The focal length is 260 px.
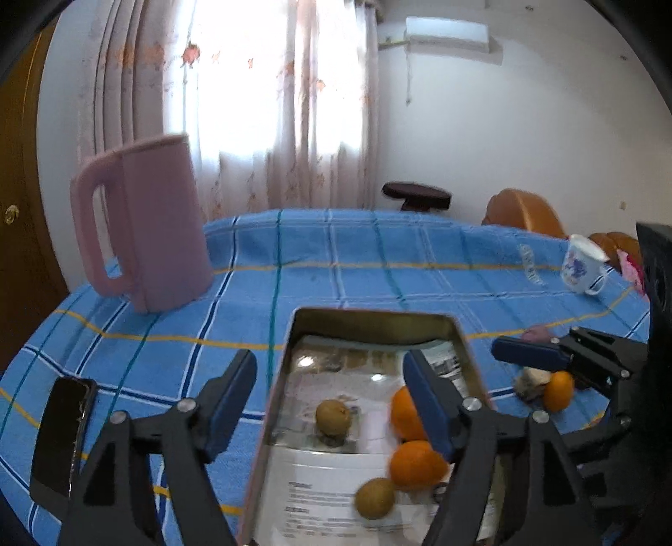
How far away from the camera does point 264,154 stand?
1.143 m

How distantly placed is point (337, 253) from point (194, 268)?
0.206 m

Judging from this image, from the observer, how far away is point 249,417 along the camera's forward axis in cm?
17.3

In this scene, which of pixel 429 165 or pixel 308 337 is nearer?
pixel 308 337

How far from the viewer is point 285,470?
0.138 m

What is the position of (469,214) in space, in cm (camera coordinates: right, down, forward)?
(138.1, -71.1, 217.8)

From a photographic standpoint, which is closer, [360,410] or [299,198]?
[360,410]

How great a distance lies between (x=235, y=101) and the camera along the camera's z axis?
85.7 cm

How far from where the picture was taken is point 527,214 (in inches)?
41.25

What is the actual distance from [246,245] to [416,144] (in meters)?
2.379

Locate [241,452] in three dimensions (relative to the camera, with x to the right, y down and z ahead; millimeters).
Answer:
(-62, 118, 148)

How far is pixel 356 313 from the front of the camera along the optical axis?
224 millimetres

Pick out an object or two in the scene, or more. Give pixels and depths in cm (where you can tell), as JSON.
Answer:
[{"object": "rectangular metal tray", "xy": [369, 319], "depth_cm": 22.7}, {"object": "white cup", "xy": [581, 268]}, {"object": "black phone", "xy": [62, 437]}, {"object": "pink jug", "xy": [143, 227], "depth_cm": 22.8}, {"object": "brown kiwi", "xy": [333, 416], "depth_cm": 15.7}]

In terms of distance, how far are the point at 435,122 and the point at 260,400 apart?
262.4 cm

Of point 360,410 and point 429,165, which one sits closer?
point 360,410

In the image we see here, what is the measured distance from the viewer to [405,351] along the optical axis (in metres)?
0.236

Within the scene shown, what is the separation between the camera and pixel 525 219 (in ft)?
3.423

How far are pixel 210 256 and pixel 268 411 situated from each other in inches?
12.57
